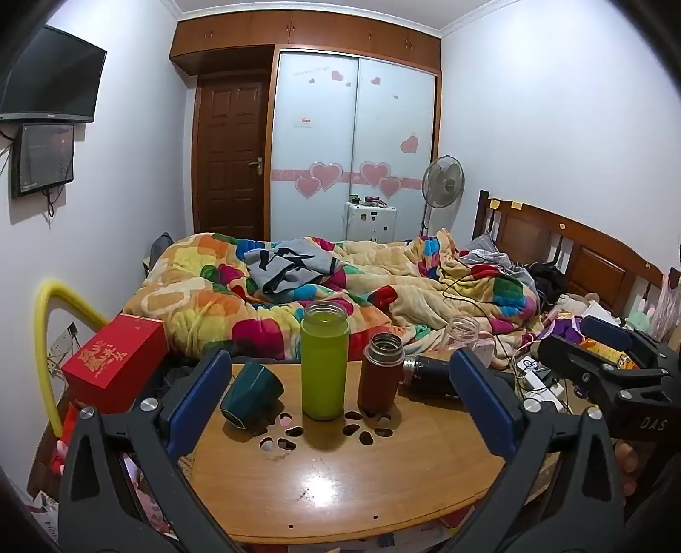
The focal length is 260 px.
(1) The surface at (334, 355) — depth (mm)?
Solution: 316 millimeters
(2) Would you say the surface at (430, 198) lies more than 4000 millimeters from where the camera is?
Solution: No
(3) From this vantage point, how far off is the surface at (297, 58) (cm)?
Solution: 167.8 centimeters
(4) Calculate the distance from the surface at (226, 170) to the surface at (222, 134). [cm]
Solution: 41.5 centimeters
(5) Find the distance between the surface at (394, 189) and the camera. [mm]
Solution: 2321 millimeters
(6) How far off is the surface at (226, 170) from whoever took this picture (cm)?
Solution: 249.3 centimeters
